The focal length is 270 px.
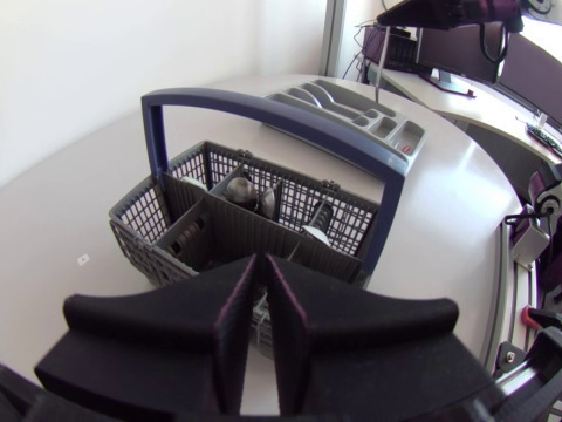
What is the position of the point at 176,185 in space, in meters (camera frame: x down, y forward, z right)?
(-0.024, 0.248, -0.103)

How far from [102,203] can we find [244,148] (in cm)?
28.7

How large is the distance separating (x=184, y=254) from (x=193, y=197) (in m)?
0.057

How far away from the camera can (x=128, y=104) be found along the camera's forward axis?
0.594 m

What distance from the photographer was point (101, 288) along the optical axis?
269 millimetres

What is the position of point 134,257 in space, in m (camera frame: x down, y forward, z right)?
(0.048, 0.229, -0.142)

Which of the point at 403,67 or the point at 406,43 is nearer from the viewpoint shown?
the point at 406,43

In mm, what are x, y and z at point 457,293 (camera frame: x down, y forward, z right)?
(121, 306, 253)

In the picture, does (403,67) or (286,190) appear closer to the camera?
(286,190)

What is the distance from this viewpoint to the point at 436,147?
596 mm

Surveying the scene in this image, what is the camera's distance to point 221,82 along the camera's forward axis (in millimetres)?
791

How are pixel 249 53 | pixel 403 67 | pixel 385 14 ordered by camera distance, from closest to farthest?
pixel 385 14
pixel 249 53
pixel 403 67

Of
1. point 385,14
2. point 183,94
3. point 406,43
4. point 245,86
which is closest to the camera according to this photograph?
point 183,94

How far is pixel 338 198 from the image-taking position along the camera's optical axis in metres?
0.247

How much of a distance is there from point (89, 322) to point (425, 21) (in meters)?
0.341

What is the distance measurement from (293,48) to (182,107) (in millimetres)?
689

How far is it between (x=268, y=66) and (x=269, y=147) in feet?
2.149

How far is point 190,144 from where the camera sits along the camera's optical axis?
1.666 ft

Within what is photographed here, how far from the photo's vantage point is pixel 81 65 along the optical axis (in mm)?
422

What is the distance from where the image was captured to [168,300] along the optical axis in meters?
0.051

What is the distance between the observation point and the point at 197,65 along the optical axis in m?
0.710

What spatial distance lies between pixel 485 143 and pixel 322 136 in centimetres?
233.2

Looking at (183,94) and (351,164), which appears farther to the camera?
(351,164)
